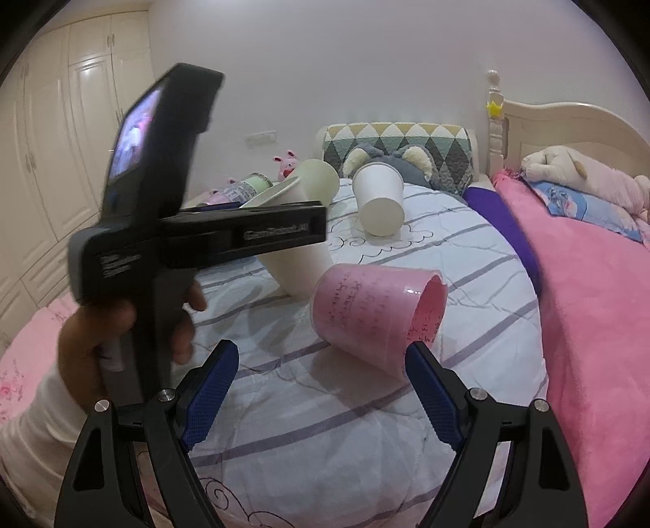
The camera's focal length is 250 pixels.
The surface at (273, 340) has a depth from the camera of 183 mm.
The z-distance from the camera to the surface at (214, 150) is 1499 mm.
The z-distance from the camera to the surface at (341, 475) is 99 mm.
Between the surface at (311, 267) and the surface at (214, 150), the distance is 1746 mm.
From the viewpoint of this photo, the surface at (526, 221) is 551 mm away.
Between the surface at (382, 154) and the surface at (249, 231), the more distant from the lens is the surface at (382, 154).
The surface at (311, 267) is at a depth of 199 mm.
